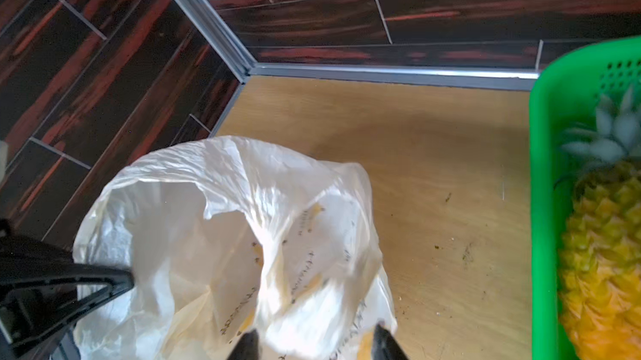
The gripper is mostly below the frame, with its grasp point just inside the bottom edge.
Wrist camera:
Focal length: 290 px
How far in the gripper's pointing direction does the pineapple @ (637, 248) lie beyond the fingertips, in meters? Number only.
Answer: 0.112
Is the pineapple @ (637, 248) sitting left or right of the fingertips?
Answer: right
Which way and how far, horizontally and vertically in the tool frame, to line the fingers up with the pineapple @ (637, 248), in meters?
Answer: right: 0.247 and down: 0.050
